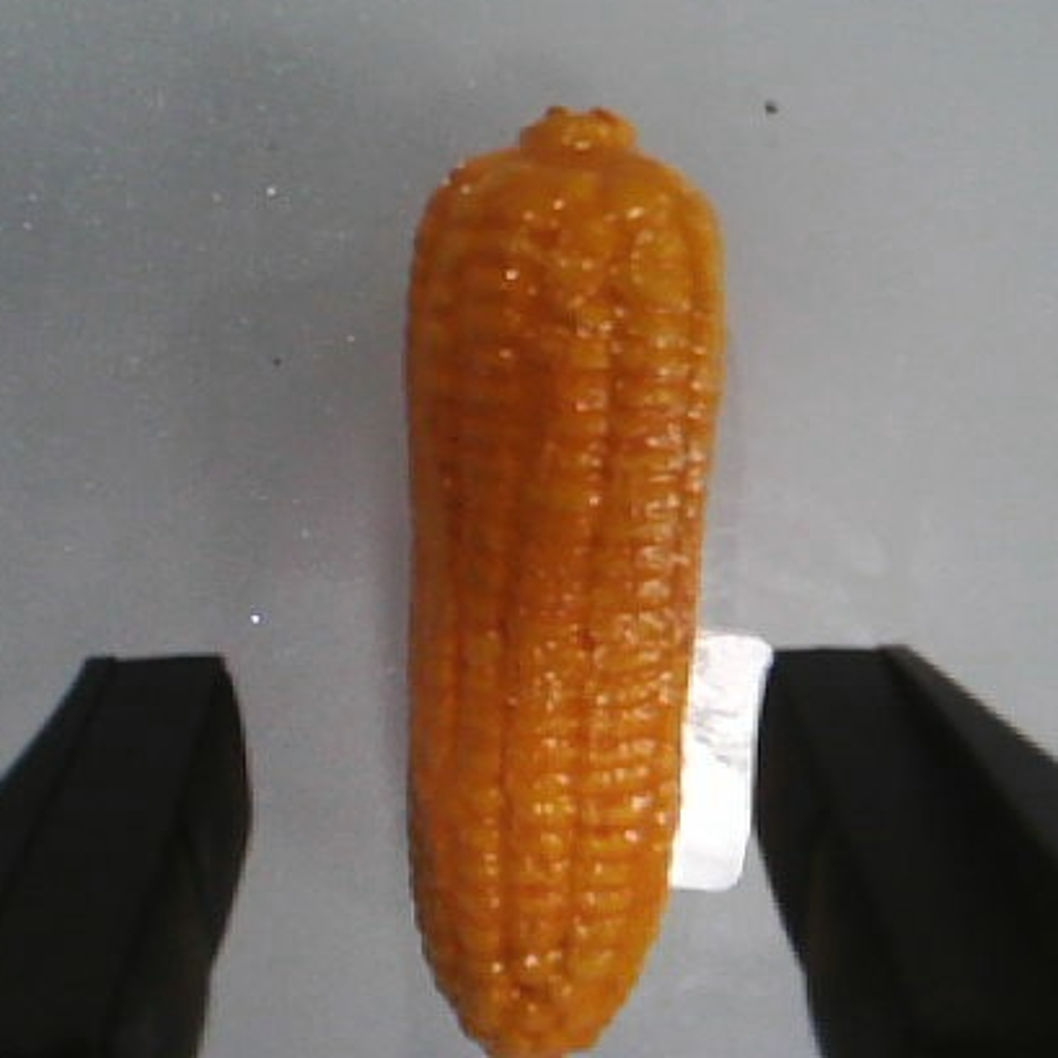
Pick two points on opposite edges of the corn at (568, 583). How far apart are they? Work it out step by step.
Real size ≈ 3.6 cm
Edge pixels: (415, 583), (697, 583)
Apparent size = 697 - 415 = 282 px
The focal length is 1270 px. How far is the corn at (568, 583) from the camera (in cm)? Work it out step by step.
Depth = focal length · real size / apparent size = 1270 · 3.6 / 282 = 16.2 cm
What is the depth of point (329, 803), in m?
0.202
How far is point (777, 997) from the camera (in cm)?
20.7
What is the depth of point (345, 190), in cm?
19.5
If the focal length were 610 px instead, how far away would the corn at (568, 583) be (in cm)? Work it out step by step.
Depth = focal length · real size / apparent size = 610 · 3.6 / 282 = 7.8 cm
